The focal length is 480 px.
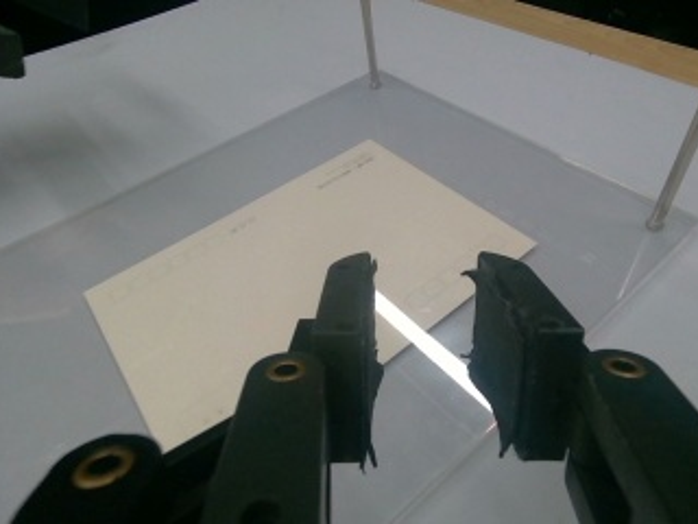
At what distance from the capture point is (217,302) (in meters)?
0.229

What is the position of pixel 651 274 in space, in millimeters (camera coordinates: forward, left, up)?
(205, -137, -5)

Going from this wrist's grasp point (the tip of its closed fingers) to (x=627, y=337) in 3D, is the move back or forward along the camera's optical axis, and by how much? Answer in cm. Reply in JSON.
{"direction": "forward", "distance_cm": 7.5}

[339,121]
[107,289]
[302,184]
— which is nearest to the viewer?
[107,289]

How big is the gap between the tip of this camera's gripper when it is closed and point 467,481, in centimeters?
8.7

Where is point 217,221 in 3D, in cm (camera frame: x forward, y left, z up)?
(26.9, 7.3, 2.2)

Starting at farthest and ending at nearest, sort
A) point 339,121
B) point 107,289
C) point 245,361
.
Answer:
point 339,121, point 107,289, point 245,361

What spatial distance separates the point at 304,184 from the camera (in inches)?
11.09

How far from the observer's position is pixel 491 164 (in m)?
0.273

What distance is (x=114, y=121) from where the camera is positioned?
1.199 ft

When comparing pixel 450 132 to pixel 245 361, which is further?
pixel 450 132

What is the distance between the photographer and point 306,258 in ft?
0.787

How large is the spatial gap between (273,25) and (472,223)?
33.2 centimetres

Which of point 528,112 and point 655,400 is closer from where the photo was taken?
point 655,400

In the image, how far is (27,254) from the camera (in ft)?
0.890

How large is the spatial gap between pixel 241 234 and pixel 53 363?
0.336 ft

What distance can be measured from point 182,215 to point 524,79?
9.96 inches

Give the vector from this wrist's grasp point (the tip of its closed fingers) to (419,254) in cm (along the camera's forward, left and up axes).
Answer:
(12.1, -1.8, 1.0)

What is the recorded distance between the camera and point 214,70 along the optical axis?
0.404 meters

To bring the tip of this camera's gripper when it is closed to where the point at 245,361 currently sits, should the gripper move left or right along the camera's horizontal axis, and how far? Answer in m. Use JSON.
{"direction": "left", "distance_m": 0.060}

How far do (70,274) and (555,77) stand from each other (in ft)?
1.097

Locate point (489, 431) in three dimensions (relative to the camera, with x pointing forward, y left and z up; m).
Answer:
(0.169, -0.051, -0.062)

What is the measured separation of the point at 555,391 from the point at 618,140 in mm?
260

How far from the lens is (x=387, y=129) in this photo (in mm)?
312

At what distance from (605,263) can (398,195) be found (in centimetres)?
11.2

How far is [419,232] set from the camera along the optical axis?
0.242m

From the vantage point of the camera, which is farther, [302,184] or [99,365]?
[302,184]
